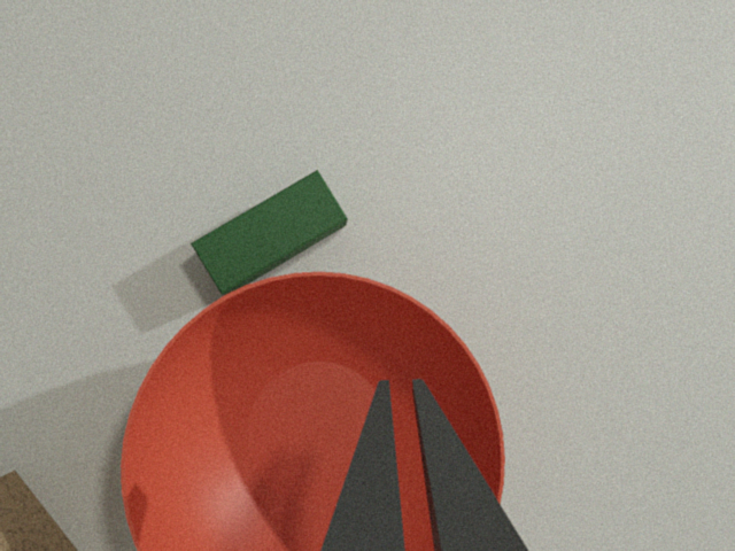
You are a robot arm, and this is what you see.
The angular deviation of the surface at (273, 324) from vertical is 41 degrees.
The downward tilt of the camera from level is 84 degrees.
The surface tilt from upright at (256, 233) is 90 degrees.
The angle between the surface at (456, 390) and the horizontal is 61 degrees.
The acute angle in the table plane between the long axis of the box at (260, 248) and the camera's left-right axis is 32 degrees.
